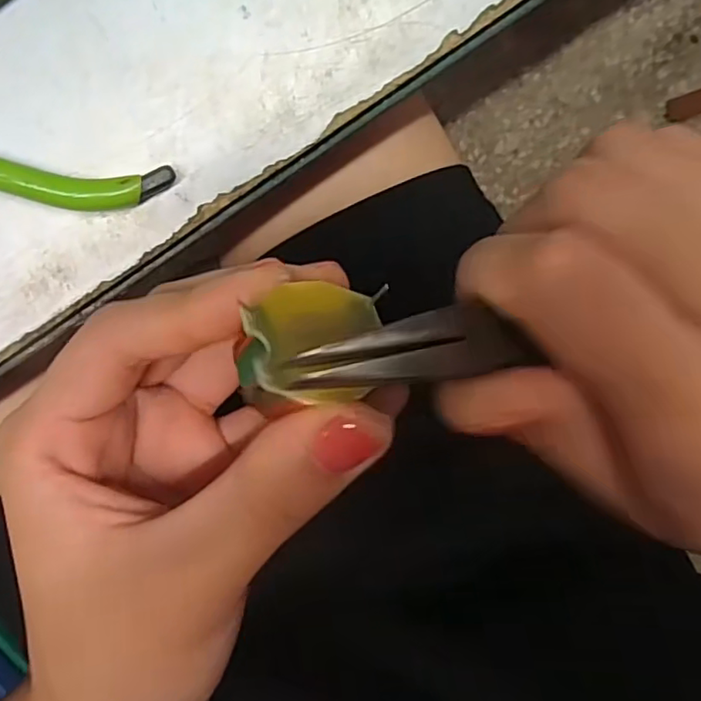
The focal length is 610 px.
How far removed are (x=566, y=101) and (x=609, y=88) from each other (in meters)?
0.066

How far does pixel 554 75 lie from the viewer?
93.1 cm

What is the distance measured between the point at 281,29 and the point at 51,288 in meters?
0.098

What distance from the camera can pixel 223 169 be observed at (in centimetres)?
16.6

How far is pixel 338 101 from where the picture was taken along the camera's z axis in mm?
170

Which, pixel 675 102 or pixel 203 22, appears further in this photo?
pixel 675 102

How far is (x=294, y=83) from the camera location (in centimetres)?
16.6

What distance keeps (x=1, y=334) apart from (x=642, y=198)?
161mm

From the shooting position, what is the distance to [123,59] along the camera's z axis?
0.153 meters

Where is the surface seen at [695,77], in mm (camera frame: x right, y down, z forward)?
(477, -407, 991)

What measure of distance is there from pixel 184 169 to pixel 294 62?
4.3 cm

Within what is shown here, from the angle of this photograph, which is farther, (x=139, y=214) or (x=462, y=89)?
(x=462, y=89)

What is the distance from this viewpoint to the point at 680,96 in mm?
966

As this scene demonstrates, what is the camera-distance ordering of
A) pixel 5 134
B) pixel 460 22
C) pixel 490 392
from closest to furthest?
pixel 490 392
pixel 5 134
pixel 460 22

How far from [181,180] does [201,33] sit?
40 millimetres

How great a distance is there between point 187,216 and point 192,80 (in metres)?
0.038

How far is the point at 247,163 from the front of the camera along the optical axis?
0.548 ft

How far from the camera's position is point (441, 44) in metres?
0.174

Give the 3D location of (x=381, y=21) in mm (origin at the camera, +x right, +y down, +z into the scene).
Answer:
(6, -92, 168)

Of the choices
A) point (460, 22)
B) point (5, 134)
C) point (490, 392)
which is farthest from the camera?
point (460, 22)

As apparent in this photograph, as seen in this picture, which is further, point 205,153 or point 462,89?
point 462,89

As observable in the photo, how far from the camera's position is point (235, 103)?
0.534 feet

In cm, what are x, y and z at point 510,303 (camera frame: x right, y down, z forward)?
(2.7, -1.0, 12.2)
